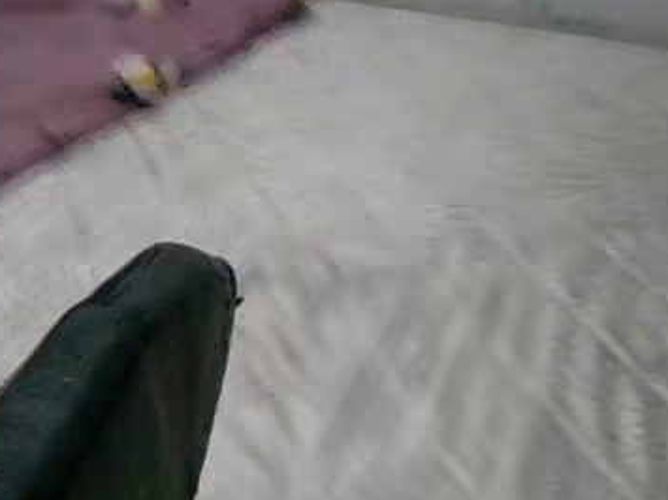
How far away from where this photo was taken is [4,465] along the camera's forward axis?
62 mm

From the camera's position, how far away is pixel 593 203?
2.698 feet

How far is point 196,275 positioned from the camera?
0.311 feet

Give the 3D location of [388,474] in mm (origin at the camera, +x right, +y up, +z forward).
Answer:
(38, -153, 531)

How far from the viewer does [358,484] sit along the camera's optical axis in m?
0.526

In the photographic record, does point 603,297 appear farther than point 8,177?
No

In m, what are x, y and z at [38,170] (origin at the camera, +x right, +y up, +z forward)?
(-0.325, 0.090, 0.902)

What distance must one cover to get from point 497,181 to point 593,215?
0.390 ft

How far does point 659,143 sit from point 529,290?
1.248 ft

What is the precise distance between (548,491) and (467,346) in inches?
5.97

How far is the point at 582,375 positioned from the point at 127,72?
28.53 inches

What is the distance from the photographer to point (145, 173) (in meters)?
0.892

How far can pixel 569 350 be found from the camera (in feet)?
2.064

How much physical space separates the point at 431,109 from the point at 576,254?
1.181 ft

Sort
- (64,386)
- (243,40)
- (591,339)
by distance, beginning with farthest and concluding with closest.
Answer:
(243,40)
(591,339)
(64,386)

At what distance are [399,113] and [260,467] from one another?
59.8 cm

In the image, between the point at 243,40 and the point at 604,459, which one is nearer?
the point at 604,459

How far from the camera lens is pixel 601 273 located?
2.359 feet

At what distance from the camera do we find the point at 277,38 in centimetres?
126.2

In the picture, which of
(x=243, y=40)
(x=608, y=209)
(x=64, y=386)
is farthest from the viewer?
(x=243, y=40)

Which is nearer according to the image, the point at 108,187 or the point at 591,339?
the point at 591,339

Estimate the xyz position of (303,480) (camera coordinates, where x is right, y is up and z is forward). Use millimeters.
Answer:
(-19, -155, 531)

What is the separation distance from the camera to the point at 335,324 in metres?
0.665
